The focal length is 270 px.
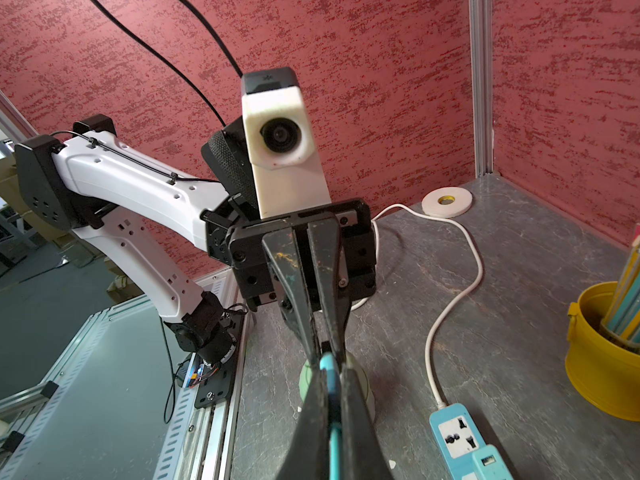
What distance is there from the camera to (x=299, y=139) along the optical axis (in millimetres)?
142

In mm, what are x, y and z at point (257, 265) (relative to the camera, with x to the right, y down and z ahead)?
(-42, 16, 185)

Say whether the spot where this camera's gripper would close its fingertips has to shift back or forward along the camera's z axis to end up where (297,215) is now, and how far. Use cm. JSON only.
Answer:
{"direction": "forward", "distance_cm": 9.1}

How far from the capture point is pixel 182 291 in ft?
1.56

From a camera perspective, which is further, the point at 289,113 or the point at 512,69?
the point at 512,69

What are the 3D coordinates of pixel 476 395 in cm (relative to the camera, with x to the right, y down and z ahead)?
(21.6, 19.8, 36.0)

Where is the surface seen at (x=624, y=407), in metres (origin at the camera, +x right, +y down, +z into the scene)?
(0.334, 0.171, 0.277)

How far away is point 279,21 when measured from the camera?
557 mm

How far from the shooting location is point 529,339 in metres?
0.38

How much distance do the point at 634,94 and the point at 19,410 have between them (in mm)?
1353

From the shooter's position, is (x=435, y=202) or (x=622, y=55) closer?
(x=622, y=55)

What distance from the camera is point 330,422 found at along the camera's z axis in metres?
0.08

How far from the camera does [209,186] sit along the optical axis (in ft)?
1.04

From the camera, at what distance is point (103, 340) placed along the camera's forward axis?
794 millimetres

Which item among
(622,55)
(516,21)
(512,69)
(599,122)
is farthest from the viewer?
(512,69)

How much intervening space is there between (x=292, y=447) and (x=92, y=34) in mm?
769

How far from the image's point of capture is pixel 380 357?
0.45 metres

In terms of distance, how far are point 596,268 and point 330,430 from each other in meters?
0.57

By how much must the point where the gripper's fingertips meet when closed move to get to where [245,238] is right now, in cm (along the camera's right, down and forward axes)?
(-5.3, -5.0, 7.7)

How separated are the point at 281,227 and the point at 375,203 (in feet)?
2.17

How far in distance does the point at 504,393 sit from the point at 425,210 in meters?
0.43

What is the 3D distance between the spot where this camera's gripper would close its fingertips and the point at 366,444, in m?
0.03

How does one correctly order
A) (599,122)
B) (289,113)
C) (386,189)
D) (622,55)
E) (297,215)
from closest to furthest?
(289,113)
(297,215)
(622,55)
(599,122)
(386,189)

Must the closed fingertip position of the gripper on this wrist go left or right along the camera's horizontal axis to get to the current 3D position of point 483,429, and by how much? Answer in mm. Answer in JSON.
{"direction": "right", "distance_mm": 200}

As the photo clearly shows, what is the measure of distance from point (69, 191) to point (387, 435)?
19.50 inches

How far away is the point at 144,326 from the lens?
2.540 ft
